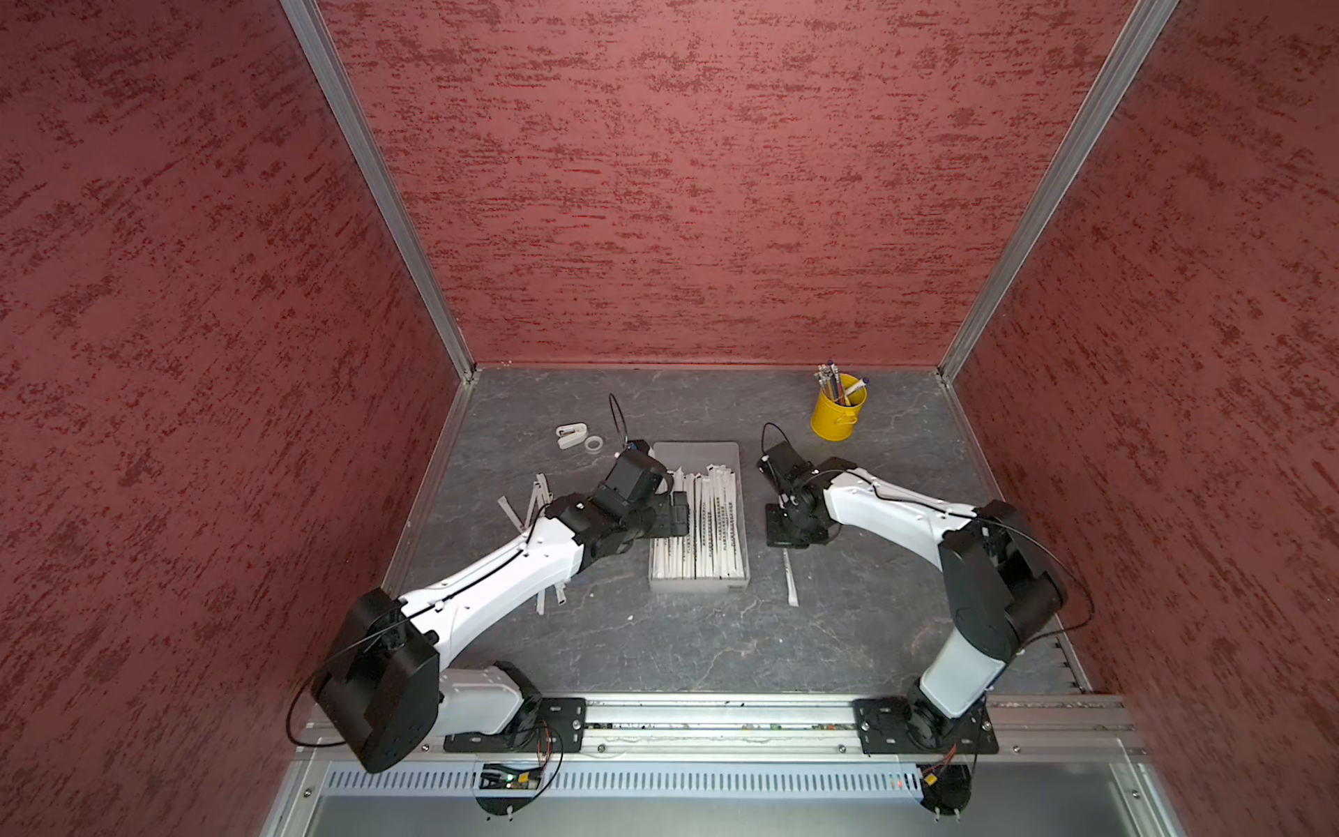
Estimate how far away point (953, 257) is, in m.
1.036
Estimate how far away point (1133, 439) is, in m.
0.760
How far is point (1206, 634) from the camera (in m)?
0.652
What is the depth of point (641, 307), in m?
1.132
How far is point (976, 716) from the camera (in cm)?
76.2
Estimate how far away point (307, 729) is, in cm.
76.1
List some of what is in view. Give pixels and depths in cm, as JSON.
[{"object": "pens in yellow cup", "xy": [826, 375], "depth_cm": 97.7}, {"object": "yellow pen holder cup", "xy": [831, 420], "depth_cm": 105.1}, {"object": "aluminium front rail", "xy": [1084, 725], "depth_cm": 77.5}]
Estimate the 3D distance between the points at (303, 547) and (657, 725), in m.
0.588
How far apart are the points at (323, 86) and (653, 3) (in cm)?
51.7
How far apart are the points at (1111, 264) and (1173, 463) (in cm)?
32.3
